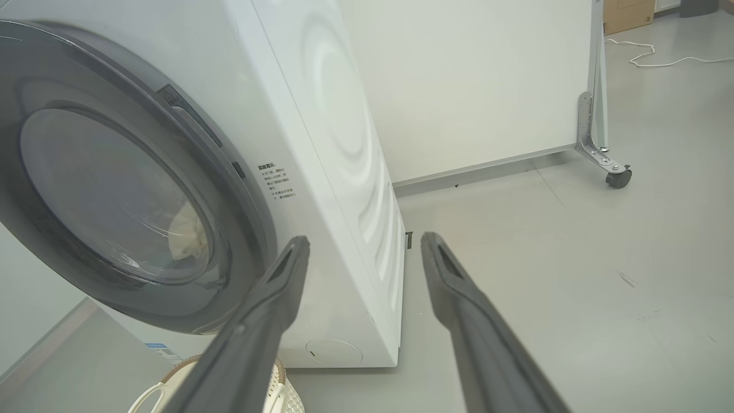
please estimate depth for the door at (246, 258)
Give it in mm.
348 millimetres
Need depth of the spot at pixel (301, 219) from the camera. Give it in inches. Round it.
14 inches
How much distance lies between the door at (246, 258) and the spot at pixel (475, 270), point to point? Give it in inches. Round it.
22 inches
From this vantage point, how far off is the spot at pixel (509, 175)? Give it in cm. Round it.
100 centimetres
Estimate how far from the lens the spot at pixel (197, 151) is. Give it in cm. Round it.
28 centimetres
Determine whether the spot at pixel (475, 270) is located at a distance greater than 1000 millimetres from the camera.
No
